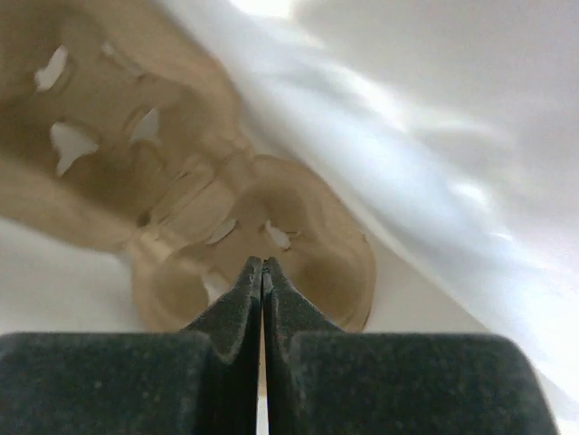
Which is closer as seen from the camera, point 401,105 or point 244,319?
point 244,319

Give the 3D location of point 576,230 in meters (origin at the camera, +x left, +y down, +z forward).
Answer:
(-0.200, 0.009, 0.284)

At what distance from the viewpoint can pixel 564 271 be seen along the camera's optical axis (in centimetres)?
28.6

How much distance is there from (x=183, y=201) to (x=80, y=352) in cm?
20.9

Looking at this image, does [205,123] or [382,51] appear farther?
[382,51]

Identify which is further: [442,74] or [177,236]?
[442,74]

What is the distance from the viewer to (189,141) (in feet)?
0.77

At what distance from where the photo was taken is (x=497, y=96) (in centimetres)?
27.5

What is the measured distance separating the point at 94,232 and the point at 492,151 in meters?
0.27

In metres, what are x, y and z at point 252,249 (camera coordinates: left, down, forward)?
(0.023, 0.020, 0.242)

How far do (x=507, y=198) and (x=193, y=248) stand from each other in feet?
0.72

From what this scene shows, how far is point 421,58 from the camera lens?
0.872ft

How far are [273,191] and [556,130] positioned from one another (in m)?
0.20

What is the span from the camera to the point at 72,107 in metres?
0.24

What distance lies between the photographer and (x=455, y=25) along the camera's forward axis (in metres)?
0.26

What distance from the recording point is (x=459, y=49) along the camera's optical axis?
0.870ft

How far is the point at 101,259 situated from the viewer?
24.1 centimetres

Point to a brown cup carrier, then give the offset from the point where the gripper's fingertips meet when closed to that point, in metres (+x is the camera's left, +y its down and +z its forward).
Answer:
(173, 180), offset (0.060, -0.040, 0.086)
